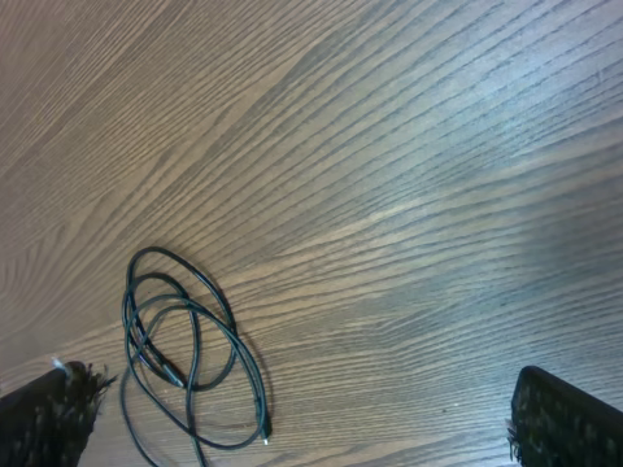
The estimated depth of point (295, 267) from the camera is 323 millimeters.
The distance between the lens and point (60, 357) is 508 millimeters.
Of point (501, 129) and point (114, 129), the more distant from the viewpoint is point (114, 129).
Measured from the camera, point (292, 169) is 307 millimeters away.
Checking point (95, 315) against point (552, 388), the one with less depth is point (552, 388).
